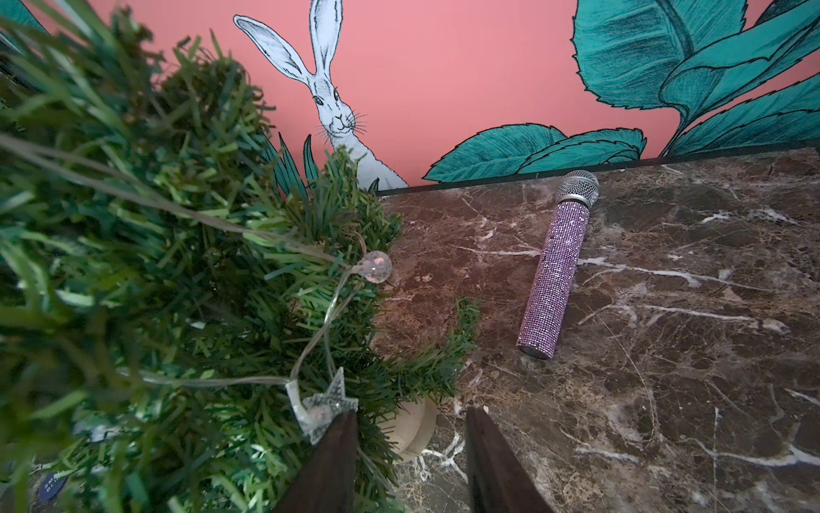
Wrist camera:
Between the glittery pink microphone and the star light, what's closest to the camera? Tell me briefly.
The closer one is the star light.
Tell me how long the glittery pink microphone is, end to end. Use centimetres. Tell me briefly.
around 22.8 cm
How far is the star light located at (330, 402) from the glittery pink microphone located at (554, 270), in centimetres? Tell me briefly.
28.7 cm
